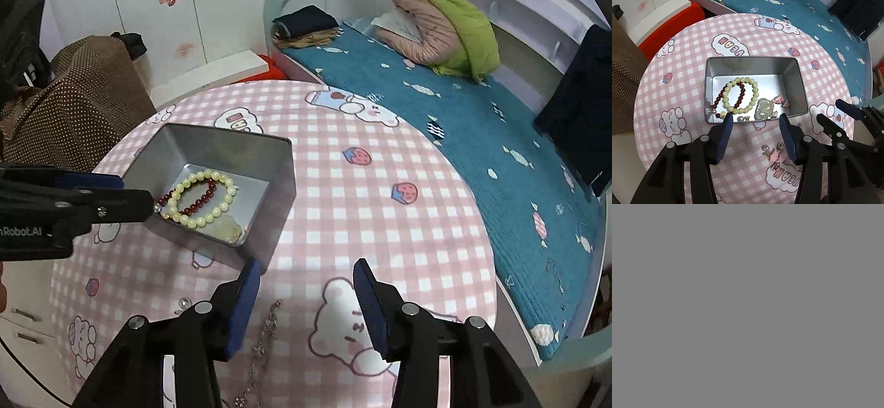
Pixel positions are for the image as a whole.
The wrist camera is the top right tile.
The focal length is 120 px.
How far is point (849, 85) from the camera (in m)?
0.636
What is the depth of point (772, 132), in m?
0.203
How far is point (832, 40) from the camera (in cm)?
78.6
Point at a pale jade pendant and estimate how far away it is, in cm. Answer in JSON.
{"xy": [763, 109], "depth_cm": 21.0}
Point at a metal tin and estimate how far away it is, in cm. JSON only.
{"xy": [802, 92], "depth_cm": 17.2}
